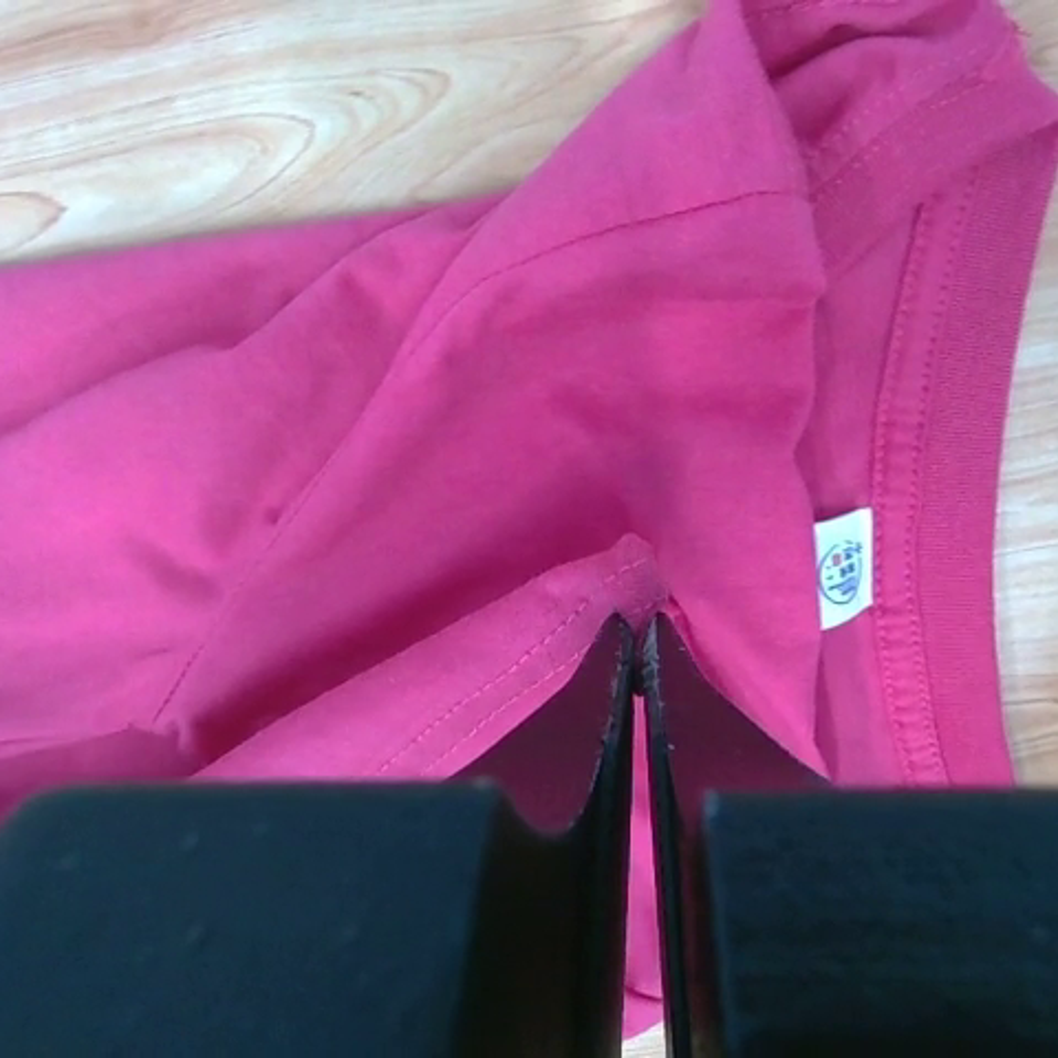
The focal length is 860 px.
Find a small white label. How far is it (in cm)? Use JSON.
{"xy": [840, 538], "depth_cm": 20.2}
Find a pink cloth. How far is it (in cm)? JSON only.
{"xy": [311, 494], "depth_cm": 19.9}
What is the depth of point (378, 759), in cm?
18.7
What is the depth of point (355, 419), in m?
0.196
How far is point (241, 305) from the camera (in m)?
0.192
